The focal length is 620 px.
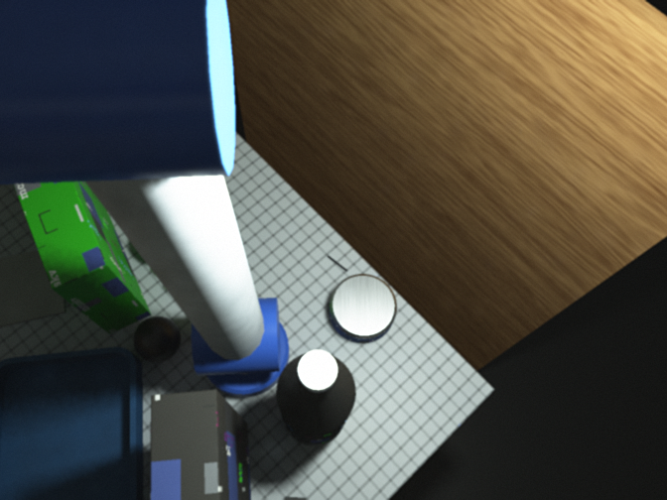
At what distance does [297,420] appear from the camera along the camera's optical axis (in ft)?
1.854

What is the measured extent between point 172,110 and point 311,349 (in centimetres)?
60.6

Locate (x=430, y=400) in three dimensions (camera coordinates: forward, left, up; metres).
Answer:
(0.772, -0.120, -0.186)

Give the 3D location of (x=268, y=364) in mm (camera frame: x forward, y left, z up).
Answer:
(665, 70, -123)

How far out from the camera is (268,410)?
2.494 feet

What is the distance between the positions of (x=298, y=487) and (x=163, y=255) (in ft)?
1.556

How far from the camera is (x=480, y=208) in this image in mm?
1038

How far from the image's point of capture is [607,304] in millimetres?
1771

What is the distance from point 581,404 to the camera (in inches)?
65.60

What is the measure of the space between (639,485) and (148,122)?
1746 mm

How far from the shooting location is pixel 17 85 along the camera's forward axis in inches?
7.95

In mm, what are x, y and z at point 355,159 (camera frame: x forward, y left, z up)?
(1292, -46, 189)

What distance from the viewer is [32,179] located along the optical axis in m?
0.237

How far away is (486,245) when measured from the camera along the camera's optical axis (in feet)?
3.629

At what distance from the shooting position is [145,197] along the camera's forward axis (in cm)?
27.7

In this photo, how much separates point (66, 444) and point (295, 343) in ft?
0.978

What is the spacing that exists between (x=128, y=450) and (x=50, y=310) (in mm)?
209

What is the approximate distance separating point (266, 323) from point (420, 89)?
0.473 m
